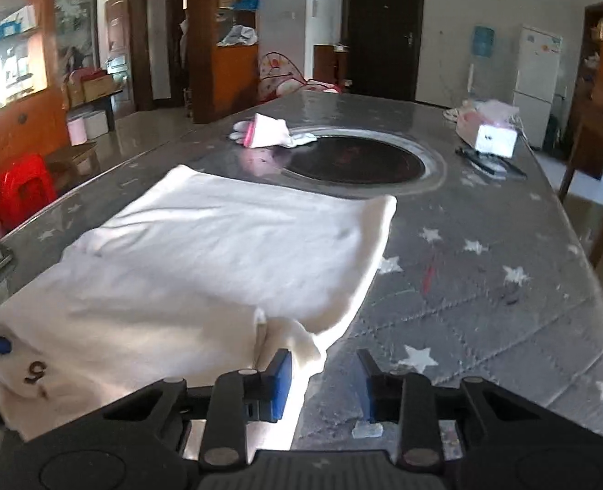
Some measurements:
The distance between the lens and the spot at pixel (180, 113) is 3.8 metres.
Of the spot at pixel (132, 252) and the spot at pixel (33, 192), the one with the larger depth is the spot at pixel (33, 192).
In this photo, of the spot at pixel (152, 203) and the spot at pixel (92, 95), the one closer to the camera is the spot at pixel (152, 203).
